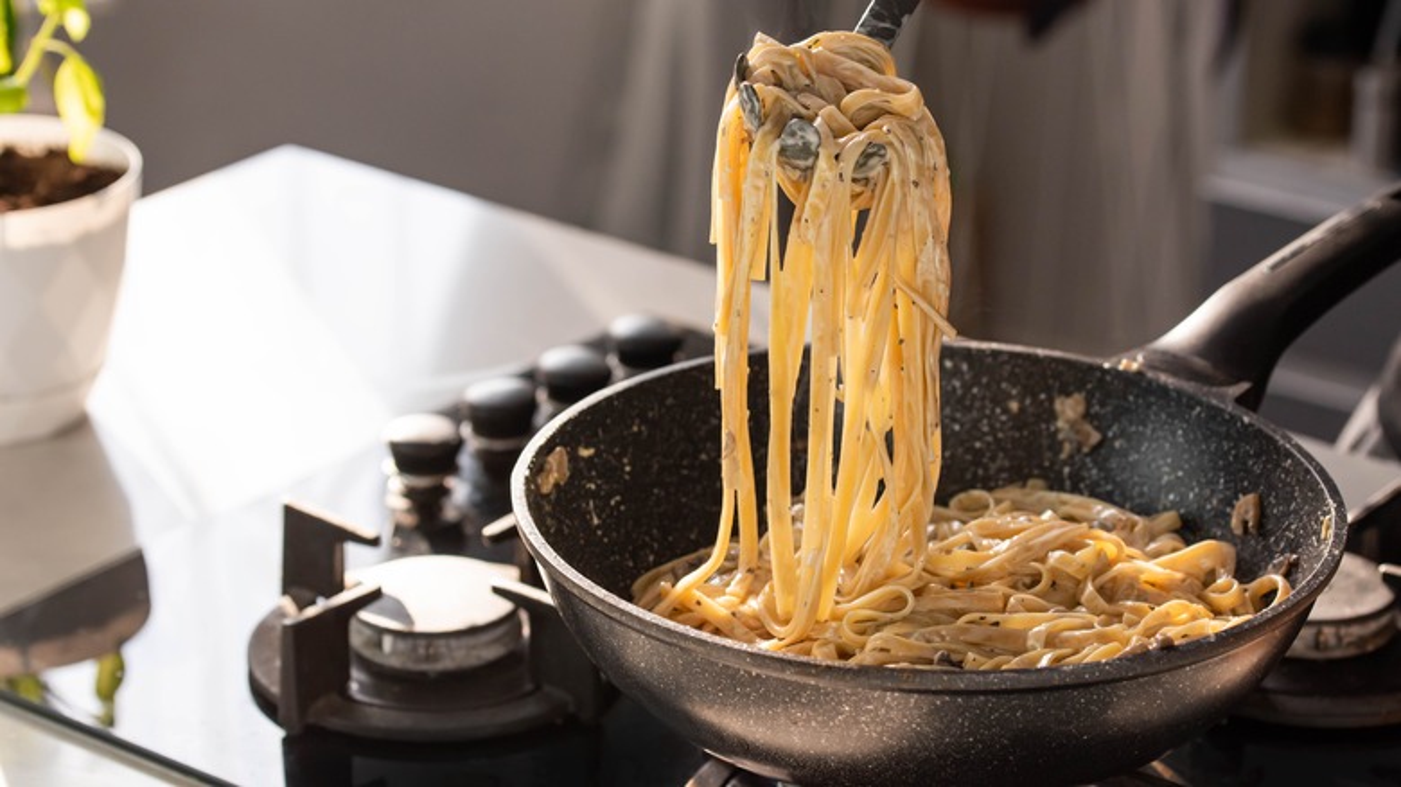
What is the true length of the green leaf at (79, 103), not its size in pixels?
4.4cm

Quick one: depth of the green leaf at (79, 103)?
121.8cm

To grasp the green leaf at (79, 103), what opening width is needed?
2.0cm

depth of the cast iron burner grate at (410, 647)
104.9cm

